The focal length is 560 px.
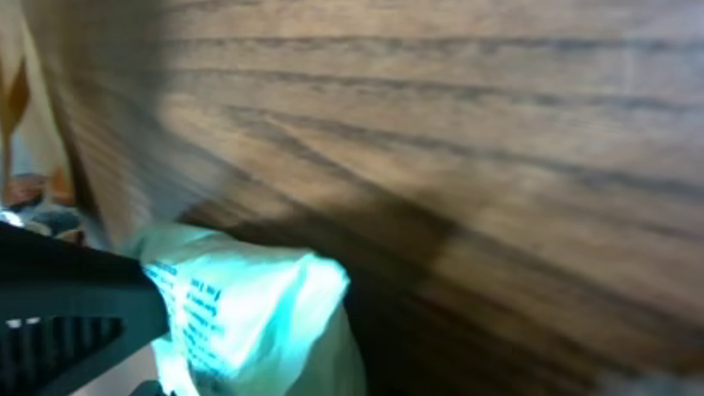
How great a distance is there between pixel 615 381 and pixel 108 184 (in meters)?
0.168

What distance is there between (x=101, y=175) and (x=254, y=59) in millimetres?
114

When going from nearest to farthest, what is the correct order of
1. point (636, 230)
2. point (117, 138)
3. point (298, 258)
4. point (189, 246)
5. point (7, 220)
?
point (636, 230) < point (298, 258) < point (189, 246) < point (117, 138) < point (7, 220)

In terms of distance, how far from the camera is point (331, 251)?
0.349 ft

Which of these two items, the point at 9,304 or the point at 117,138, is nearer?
the point at 9,304

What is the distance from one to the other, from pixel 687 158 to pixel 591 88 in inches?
0.45

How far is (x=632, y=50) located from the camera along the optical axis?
5.9 centimetres

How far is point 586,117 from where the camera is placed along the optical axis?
0.064 m

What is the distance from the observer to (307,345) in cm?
9.6

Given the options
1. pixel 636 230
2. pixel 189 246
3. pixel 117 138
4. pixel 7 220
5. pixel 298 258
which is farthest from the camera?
pixel 7 220

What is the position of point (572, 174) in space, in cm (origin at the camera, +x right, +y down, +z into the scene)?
(2.5, -0.3, 6.7)

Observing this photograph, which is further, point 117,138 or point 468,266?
point 117,138

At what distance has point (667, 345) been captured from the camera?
6.7cm

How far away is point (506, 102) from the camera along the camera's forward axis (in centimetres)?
7.0

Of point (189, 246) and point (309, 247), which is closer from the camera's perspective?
point (309, 247)

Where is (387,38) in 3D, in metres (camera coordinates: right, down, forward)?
(0.005, -0.022, 0.079)

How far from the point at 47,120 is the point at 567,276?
18.9cm

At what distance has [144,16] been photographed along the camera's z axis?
0.128m

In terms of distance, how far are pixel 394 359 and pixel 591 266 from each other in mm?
45

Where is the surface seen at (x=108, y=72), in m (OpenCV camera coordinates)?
(-0.070, -0.036, 0.154)

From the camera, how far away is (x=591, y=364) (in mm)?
74

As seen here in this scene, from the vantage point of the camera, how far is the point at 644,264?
0.214ft
